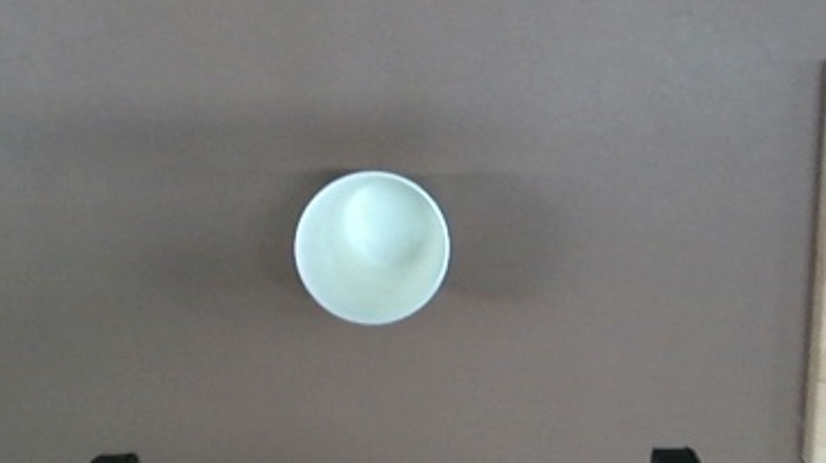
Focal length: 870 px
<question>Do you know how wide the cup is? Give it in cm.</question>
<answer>The estimated width of the cup is 7.6 cm.</answer>
